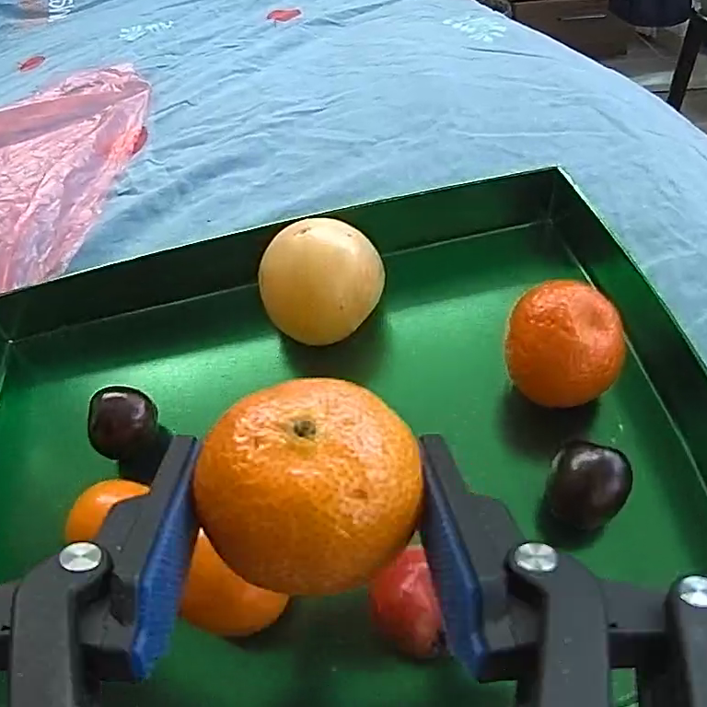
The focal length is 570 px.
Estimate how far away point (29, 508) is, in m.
0.204
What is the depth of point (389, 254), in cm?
26.5
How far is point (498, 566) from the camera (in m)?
0.074
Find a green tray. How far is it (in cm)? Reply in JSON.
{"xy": [310, 704], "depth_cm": 13.8}
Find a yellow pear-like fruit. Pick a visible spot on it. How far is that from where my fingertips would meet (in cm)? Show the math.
Where the fingertips would meet: pixel (310, 458), depth: about 12.9 cm
Yellow pear-like fruit: pixel (320, 276), depth: about 21.6 cm
Ahead = object depth - fingertip depth = 21.6 - 12.9 = 8.7 cm
Right of the fingertips: about 0.5 cm
Down from the fingertips: about -4.6 cm
Total distance = sqrt(ahead^2 + right^2 + down^2) = sqrt(8.7^2 + 0.5^2 + (-4.6)^2) = 9.9 cm
